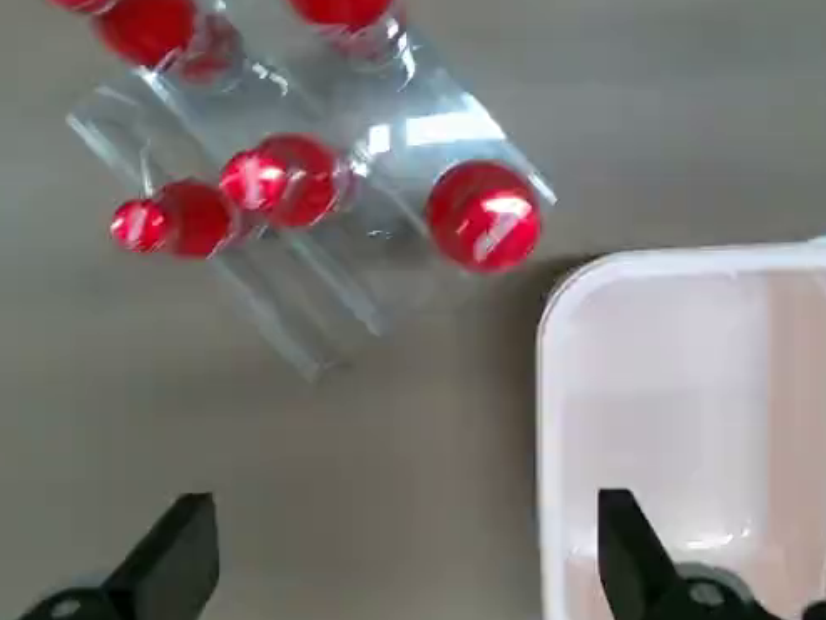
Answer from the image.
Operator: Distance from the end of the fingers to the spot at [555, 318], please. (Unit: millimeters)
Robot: 275 millimetres.
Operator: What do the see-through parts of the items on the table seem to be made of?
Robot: They seem to be made of clear plastic or glass.
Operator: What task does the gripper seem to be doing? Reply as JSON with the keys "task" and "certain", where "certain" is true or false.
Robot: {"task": "picking up the clear items with red parts, perhaps to put them in the white container", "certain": false}
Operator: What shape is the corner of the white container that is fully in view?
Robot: The corner is rounded.
